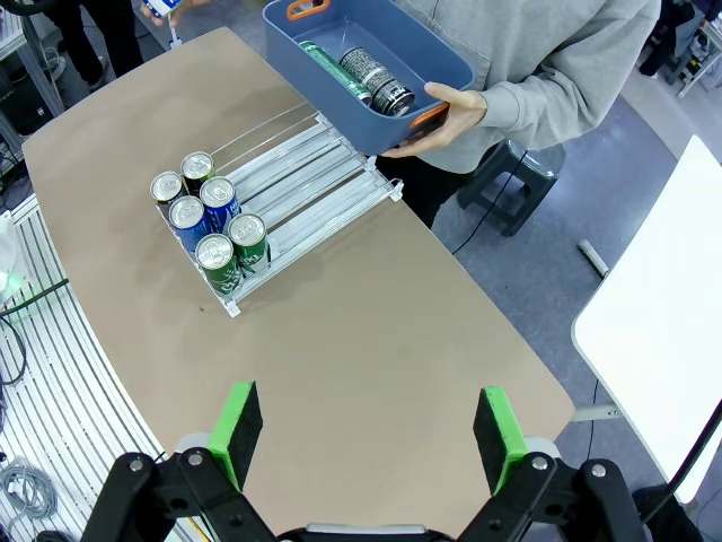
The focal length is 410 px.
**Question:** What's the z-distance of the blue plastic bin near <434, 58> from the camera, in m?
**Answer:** 0.534 m.

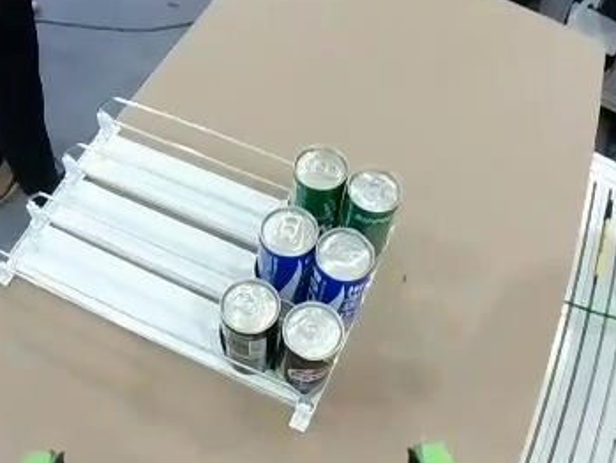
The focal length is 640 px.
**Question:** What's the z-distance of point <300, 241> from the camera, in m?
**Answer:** 0.547 m.

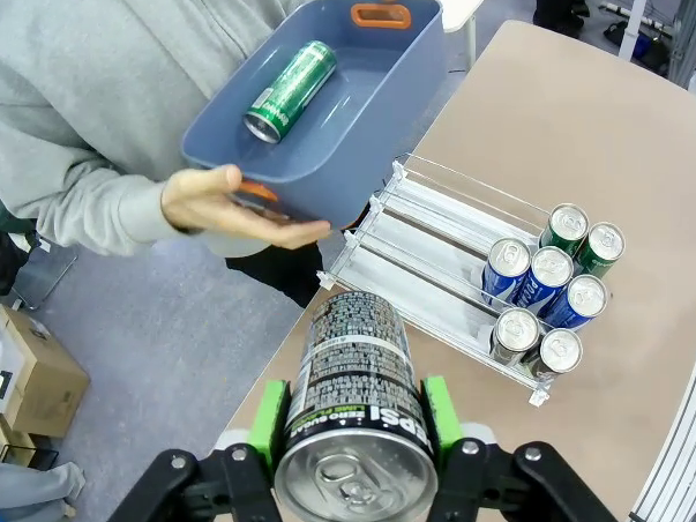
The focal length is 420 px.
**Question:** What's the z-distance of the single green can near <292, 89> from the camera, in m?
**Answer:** 0.453 m.

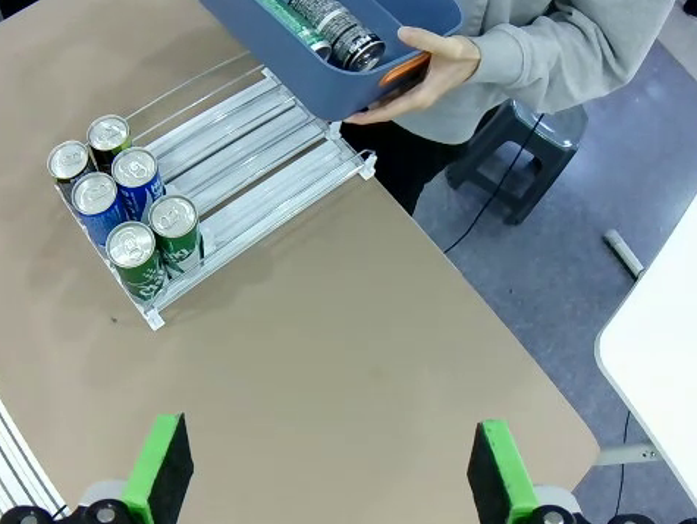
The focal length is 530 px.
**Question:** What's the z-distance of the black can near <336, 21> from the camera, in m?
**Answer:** 0.519 m.

